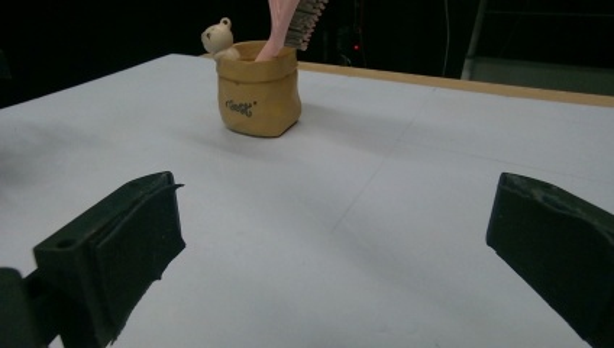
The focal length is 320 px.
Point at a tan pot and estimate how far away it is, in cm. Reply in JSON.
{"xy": [258, 99], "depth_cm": 28.8}
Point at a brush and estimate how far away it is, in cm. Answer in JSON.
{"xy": [294, 31], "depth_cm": 28.4}
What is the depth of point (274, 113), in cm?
29.8
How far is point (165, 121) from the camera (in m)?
0.362
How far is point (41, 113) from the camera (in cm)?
39.8
